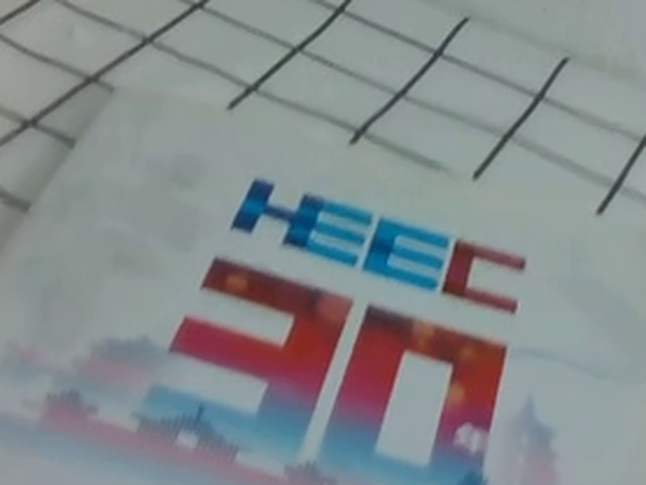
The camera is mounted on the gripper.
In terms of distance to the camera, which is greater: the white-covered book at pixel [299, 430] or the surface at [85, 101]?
It would be the surface at [85, 101].
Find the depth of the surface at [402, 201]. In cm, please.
Depth: 51.3 centimeters.
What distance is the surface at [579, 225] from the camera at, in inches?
Maybe 20.7 inches.
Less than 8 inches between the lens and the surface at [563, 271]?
no
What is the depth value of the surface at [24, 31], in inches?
Somewhere near 22.3 inches.
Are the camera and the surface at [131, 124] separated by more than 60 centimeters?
no
